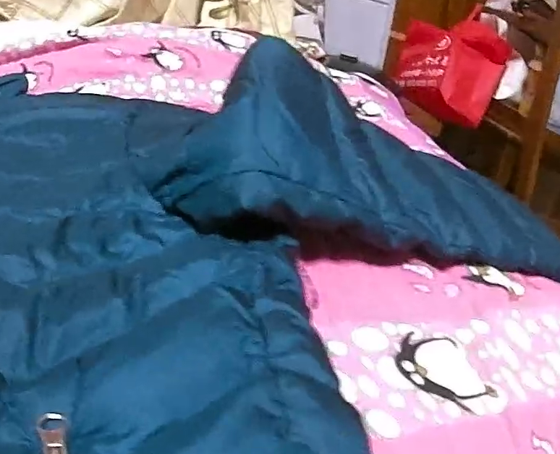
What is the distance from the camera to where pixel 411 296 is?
25.7cm

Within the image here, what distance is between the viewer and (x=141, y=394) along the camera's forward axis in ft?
0.457

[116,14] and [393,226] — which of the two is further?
[116,14]

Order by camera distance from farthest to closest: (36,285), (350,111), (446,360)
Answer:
(350,111) > (446,360) > (36,285)

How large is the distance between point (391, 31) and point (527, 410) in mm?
1273

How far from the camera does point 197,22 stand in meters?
0.952

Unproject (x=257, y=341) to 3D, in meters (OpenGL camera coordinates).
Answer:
(-0.008, -0.044, -0.166)

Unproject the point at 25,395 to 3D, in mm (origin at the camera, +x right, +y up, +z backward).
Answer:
(-90, -57, -131)

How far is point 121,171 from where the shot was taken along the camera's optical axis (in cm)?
29.1

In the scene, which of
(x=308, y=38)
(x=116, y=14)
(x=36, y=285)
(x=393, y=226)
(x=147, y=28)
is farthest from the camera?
(x=308, y=38)

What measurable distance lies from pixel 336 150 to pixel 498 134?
3.074 ft

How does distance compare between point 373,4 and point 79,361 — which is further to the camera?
point 373,4

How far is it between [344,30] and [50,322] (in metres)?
1.263

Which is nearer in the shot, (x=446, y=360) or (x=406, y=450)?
(x=406, y=450)

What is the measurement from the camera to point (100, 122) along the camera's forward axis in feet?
1.172

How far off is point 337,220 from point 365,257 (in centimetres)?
4.8

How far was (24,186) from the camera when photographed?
0.853 ft

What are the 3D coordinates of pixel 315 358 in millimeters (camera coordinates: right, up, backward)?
(14, -50, -167)

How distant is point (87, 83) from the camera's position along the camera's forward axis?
1.652ft

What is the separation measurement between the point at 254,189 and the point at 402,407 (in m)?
0.128

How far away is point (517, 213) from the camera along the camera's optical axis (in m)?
0.361

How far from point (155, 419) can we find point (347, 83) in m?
0.642

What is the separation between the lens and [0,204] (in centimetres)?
23.5
